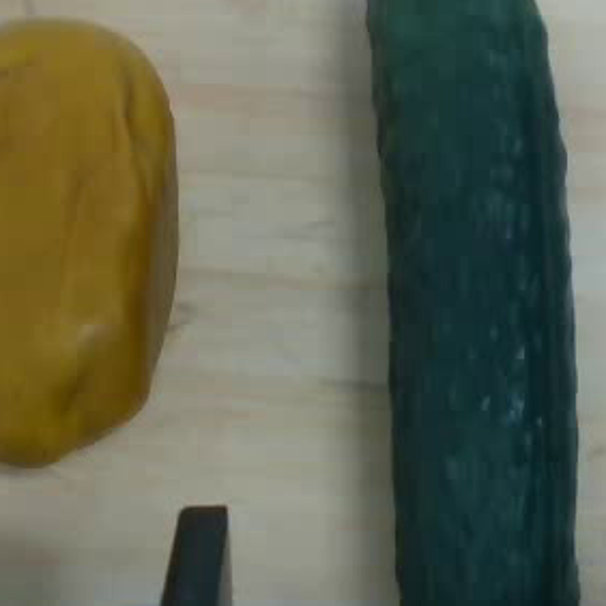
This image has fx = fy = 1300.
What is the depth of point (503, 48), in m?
0.269
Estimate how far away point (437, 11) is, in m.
0.272
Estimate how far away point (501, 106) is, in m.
0.265
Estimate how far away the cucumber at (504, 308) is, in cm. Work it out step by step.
Real size ≈ 3.6 cm
Edge pixels: (391, 315), (572, 305)
Apparent size = √((572 − 391)² + (315 − 305)²) = 181 px
Distance = focal length × real size ÷ apparent size = 1300 × 3.6 ÷ 181 = 25.9 cm
